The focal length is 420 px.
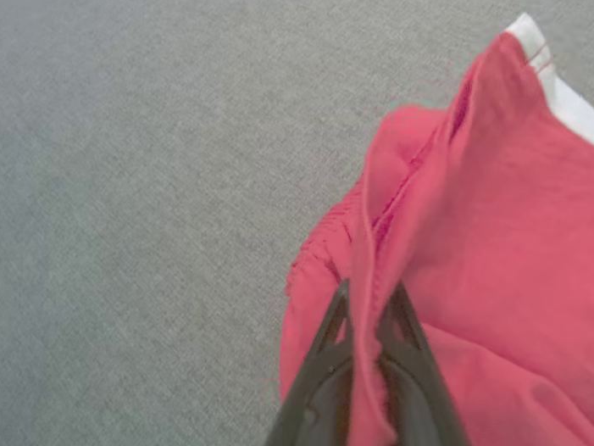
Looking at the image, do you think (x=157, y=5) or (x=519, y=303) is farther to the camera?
(x=157, y=5)

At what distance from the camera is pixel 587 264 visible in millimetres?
135

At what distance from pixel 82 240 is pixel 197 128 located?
0.079 m

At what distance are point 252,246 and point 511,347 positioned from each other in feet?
0.368

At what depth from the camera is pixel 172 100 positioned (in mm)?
250

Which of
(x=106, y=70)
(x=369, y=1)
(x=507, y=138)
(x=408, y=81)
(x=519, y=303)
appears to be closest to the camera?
(x=519, y=303)

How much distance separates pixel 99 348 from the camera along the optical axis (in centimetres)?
19.2

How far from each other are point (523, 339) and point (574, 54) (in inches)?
5.92

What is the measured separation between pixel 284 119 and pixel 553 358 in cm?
16.2

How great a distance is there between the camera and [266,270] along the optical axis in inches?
7.03

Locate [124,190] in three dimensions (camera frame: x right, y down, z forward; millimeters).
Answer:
(-86, -16, 228)

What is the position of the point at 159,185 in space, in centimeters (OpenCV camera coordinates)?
(-6.7, -1.8, 22.1)

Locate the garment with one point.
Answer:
(585, 272)

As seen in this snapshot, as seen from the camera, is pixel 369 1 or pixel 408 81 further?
pixel 369 1

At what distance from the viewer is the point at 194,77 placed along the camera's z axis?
254 mm

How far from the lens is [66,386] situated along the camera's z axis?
191 millimetres

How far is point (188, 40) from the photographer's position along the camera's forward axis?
27.5 cm

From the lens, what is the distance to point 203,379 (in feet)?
0.549
